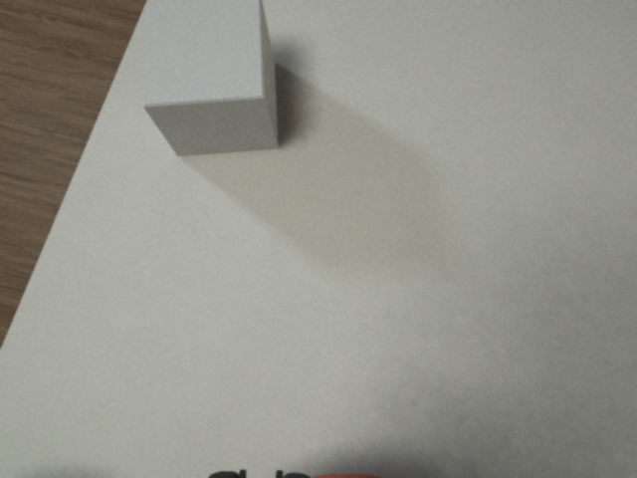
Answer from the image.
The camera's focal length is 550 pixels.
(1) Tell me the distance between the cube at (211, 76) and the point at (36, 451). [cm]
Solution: 19.4
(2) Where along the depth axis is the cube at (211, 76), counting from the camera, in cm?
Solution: 24.9
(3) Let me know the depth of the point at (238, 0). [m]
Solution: 0.259
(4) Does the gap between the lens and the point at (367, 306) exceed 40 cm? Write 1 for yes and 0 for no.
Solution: 0
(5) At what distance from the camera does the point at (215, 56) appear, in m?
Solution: 0.252
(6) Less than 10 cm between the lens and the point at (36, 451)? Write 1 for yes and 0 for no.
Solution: 0
